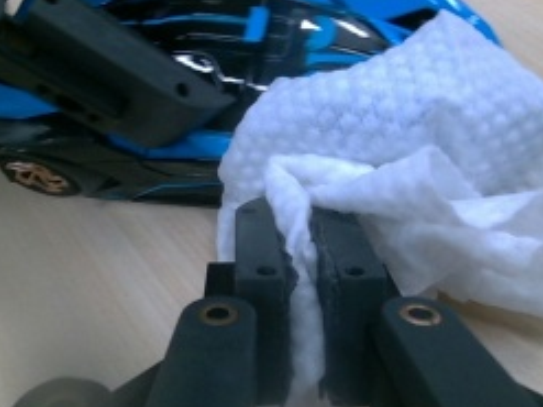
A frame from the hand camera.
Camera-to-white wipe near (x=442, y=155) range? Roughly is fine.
approximately 7 cm

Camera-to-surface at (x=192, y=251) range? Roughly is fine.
approximately 12 cm

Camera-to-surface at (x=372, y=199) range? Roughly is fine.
approximately 8 cm

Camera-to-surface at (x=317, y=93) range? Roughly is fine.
approximately 8 cm

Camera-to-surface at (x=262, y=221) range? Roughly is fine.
approximately 8 cm

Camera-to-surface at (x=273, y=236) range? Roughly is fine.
approximately 8 cm

